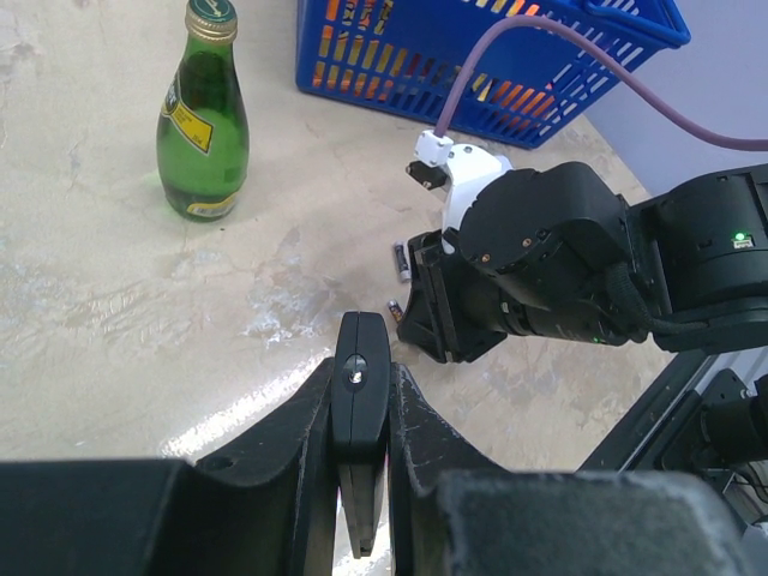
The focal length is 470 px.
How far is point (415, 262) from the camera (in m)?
0.35
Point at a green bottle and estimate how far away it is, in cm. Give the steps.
Location: (204, 123)
Opposite edges: (161, 111), (244, 111)
Apparent span = 244 - 161 = 83 px
Actual span ≈ 5.5 cm
Depth = focal length · actual span / apparent span = 470 · 5.5 / 83 = 31.1 cm
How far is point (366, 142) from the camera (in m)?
0.52
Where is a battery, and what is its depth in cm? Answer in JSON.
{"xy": [396, 311], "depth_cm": 44.0}
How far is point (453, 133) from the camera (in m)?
0.58
